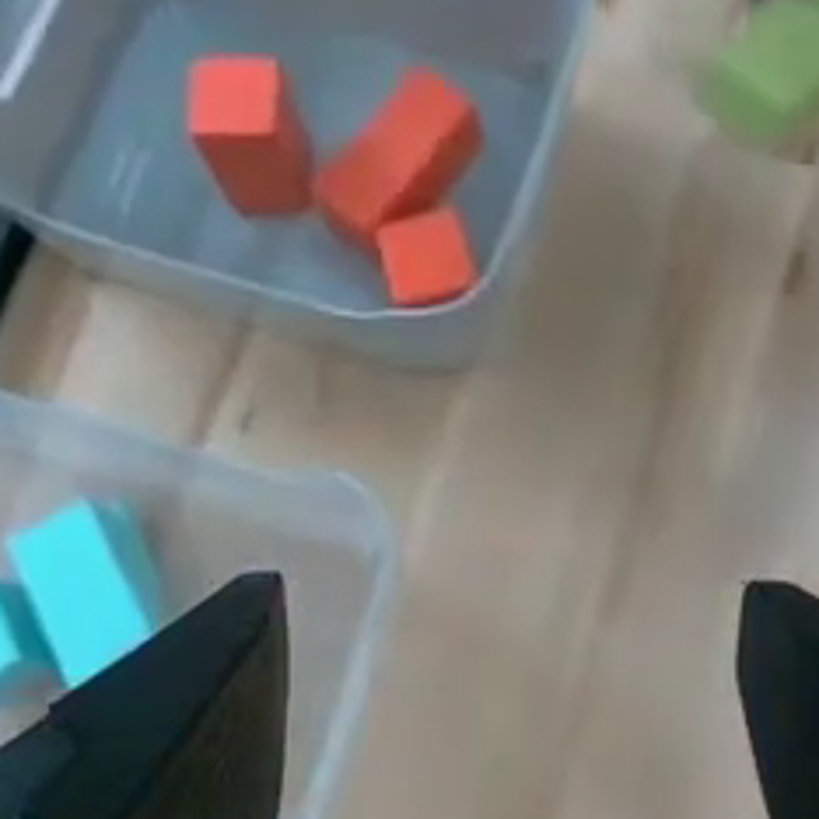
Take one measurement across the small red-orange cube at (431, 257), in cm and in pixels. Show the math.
True size ~ 3.0 cm
Edge pixels: (386, 273), (469, 245)
Size in pixels = sqrt((469 - 386)**2 + (273 - 245)**2) = 88 px
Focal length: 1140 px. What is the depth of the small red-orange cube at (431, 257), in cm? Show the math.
Depth = focal length * true size / size in pixels = 1140 * 3.0 / 88 = 38.9 cm
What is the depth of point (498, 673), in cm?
37.6
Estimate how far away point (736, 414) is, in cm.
39.2
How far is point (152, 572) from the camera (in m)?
0.387
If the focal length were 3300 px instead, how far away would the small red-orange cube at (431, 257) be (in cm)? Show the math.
Depth = focal length * true size / size in pixels = 3300 * 3.0 / 88 = 112.5 cm
